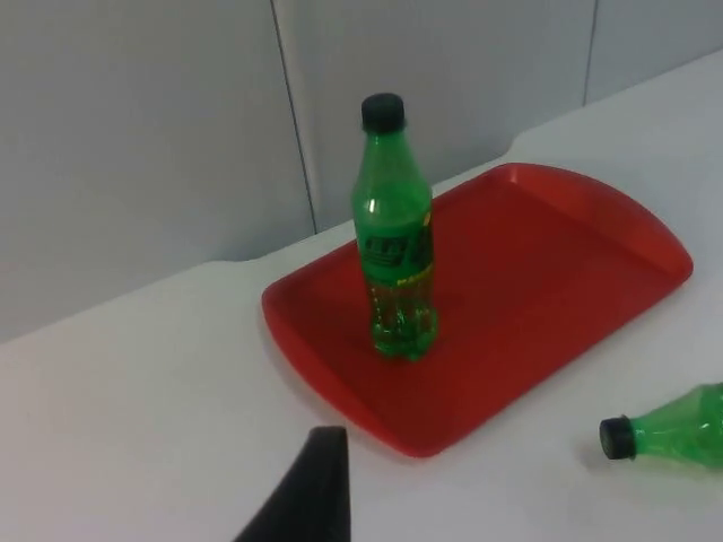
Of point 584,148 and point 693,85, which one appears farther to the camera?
point 693,85

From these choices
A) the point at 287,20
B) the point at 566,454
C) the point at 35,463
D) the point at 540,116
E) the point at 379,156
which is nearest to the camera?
the point at 379,156

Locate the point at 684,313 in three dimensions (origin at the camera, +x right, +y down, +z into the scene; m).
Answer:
(0.287, 0.027, 0.630)

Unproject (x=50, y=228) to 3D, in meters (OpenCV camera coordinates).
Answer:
(-0.290, -0.051, 0.641)

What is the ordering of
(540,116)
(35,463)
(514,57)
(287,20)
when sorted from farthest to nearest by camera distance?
(540,116) > (514,57) > (287,20) > (35,463)

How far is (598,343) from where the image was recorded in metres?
0.613

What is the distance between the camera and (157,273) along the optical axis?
72.8 centimetres

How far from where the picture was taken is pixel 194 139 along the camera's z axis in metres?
0.666

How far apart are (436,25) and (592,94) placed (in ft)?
0.955

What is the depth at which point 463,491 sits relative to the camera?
517 mm

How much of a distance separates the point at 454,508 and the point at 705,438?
7.14 inches

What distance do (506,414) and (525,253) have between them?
20.4 centimetres

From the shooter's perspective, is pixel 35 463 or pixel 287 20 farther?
pixel 287 20

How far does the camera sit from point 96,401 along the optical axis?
2.029ft

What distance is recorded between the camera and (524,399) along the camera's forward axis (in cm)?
57.5

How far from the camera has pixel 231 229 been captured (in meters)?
0.745

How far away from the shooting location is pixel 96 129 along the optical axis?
61.3 cm

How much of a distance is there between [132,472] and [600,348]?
15.98 inches

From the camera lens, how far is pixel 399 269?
20.98 inches

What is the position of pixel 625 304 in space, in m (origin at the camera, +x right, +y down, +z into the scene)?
(0.239, 0.019, 0.641)

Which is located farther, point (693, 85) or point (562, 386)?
point (693, 85)

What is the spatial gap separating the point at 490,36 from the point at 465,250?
24.8cm

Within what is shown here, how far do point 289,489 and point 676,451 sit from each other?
474mm
